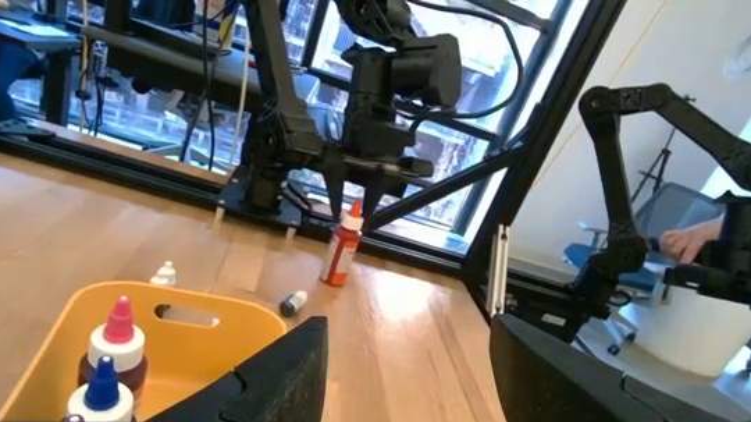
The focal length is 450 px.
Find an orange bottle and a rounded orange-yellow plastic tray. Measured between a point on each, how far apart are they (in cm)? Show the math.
Orange bottle: pixel (346, 236), depth ~ 55.7 cm
Rounded orange-yellow plastic tray: pixel (192, 353), depth ~ 35.8 cm
Difference in the image plane ~ 15.7 cm
Depth difference = 55.7 - 35.8 = 19.9 cm
Straight-line distance = sqrt(difference in the image plane**2 + depth difference**2) = sqrt(15.7**2 + 19.9**2) = 25.3 cm
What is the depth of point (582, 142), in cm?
259.8
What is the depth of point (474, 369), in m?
0.521
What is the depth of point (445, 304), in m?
0.646
